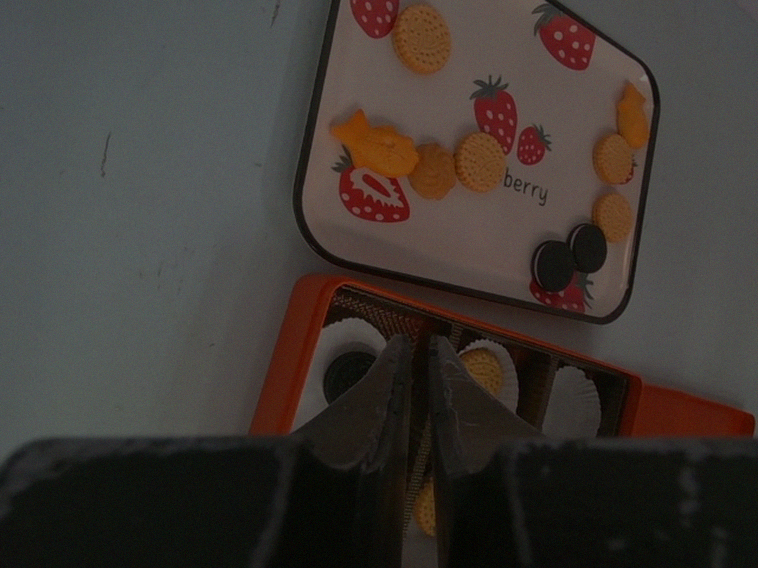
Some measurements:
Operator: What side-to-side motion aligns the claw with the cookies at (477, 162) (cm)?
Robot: right 4.5
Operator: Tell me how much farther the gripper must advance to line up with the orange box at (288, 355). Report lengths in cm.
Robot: 8.4
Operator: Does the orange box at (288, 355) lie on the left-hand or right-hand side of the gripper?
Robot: left
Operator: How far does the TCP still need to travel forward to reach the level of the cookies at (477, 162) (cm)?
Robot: 24.9
